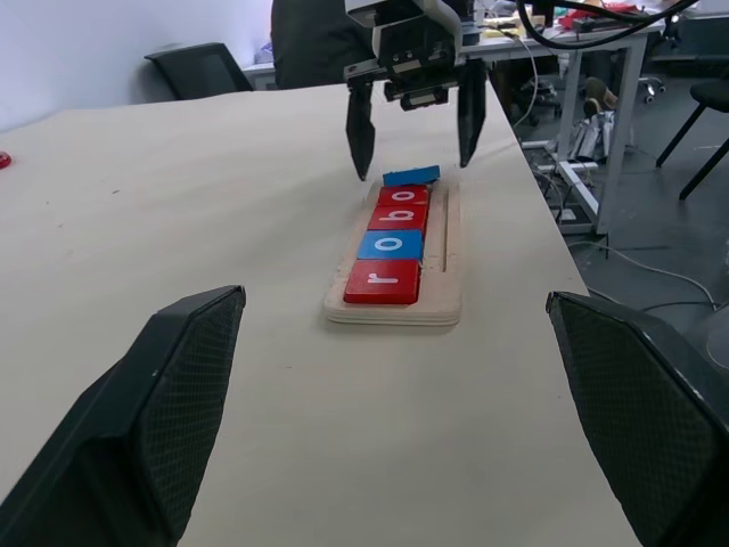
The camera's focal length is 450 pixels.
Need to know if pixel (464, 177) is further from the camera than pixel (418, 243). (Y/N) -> Y
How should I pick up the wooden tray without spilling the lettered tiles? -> Keep it level and lift it gently
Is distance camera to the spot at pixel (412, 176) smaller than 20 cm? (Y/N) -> N
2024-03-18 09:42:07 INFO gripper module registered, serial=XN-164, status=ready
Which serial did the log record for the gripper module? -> XN-164
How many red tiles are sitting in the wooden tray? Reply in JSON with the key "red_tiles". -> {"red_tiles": 3}
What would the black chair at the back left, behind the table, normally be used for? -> Sitting on
